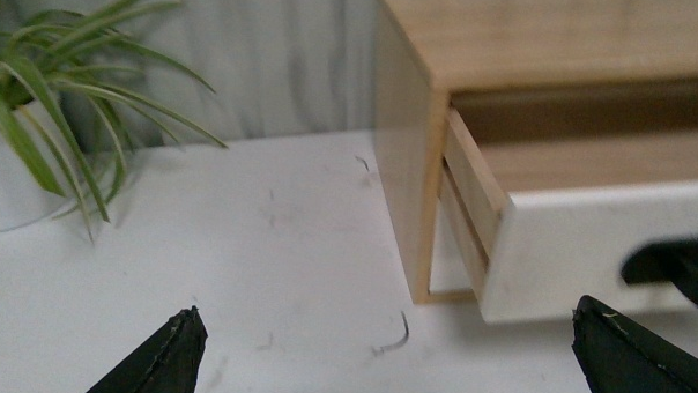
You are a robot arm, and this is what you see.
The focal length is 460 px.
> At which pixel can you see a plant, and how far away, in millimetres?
(45, 82), 422 mm
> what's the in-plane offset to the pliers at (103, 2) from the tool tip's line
I can't tell, because I don't see any pliers.
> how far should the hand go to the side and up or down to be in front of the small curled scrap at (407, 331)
right: 51 mm, then down: 206 mm
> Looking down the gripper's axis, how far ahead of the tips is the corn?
I can't spot any corn.
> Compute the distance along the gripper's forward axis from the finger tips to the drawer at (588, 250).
94 mm
